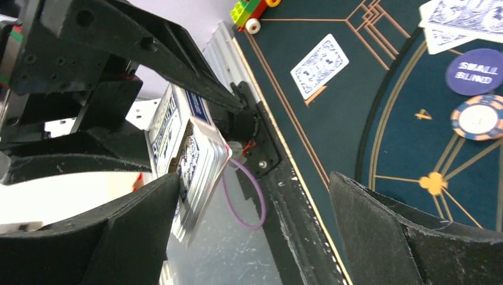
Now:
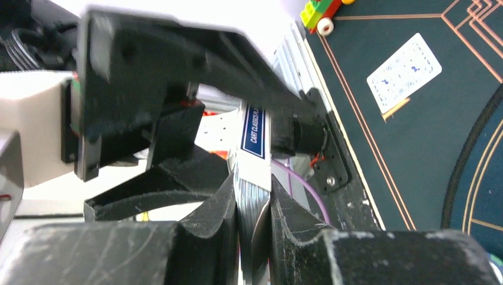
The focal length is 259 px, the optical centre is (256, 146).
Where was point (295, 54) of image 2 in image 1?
[224, 52]
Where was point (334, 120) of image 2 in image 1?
[263, 109]
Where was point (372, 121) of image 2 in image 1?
[296, 106]
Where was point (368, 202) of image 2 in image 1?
[296, 178]
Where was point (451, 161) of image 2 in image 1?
[358, 133]
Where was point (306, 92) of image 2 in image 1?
[237, 85]
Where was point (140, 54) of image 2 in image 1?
moved
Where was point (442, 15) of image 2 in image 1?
[346, 19]
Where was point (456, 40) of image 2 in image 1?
[356, 39]
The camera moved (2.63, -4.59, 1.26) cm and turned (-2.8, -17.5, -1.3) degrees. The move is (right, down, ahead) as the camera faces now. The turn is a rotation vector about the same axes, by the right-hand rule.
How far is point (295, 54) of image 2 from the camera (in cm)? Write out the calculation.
Match in image 1: (224, 52)
Lens distortion: small
With the camera's turn undone = (224, 52) rotated by (2.8, 17.5, 1.3) degrees = (306, 36)
Parallax in y = 36 − 54 = -18 px
Pixels from centre = 36 − 146 = -110 px
Depth = (focal length × move down − pixels from centre × move ahead) / parallax = (259 × (-4.59) − (-110) × 1.26) / (-18) = (-1188.81 − (-138.6)) / (-18) = -1050.21 / (-18) = 58.3 cm
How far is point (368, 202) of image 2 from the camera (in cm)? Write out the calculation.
Match in image 1: (296, 178)
Lens distortion: small
With the camera's turn undone = (296, 178) rotated by (2.8, 17.5, 1.3) degrees = (383, 170)
Parallax in y = 170 − 202 = -32 px
Pixels from centre = 170 − 146 = 24 px
Depth = (focal length × move down − pixels from centre × move ahead) / parallax = (259 × (-4.59) − 24 × 1.26) / (-32) = (-1188.81 − 30.24) / (-32) = -1219.05 / (-32) = 38.1 cm
